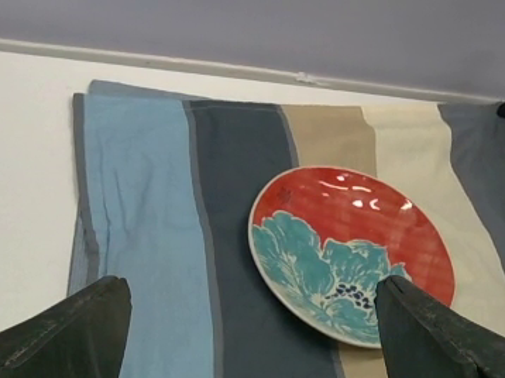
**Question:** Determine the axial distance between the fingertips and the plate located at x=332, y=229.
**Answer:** 27.1 centimetres

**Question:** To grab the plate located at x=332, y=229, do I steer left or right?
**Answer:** right

